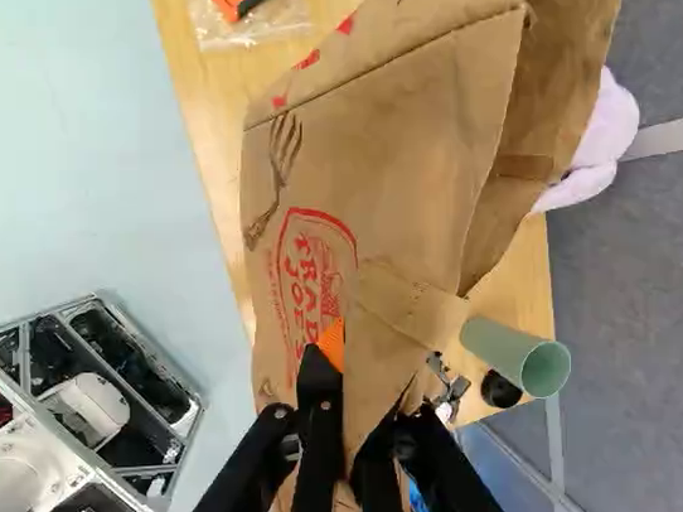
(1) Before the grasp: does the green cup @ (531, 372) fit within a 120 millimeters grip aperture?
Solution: Yes
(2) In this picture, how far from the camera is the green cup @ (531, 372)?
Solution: Roughly 47.9 centimeters
